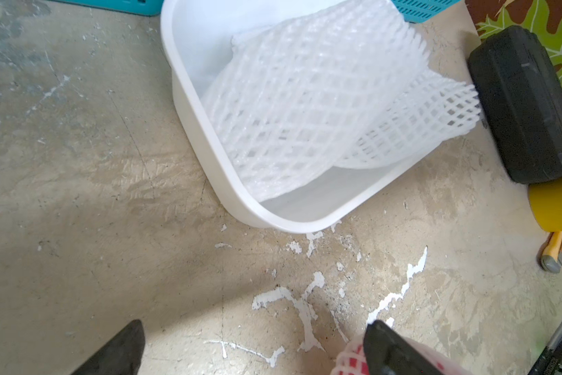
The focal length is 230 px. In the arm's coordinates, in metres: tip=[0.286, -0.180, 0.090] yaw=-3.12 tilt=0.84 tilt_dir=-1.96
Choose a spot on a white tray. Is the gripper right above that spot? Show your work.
White tray: pixel (200, 24)
Spot straight below the gripper: (212, 310)
Gap right in the picture ≈ -0.029 m
Gap up in the picture ≈ 0.175 m
Picture right, in the arm's axes = (cos(yaw), sin(yaw)) = (cos(-3.12), sin(-3.12)) = (-1.000, -0.022)
Picture up, in the arm's axes = (-sin(yaw), cos(yaw)) = (0.022, -1.000)
Move = gap right · picture right + gap up · picture up = -0.029 · (-1.000, -0.022) + 0.175 · (0.022, -1.000) = (0.033, -0.174) m
Goal = tip + move = (0.286, -0.180) + (0.033, -0.174) = (0.319, -0.354) m
Length of the move = √(0.033² + (-0.174)²) = 0.177 m
Lined up (within 0.02 m)? 0.177 ≥ 0.02, so no
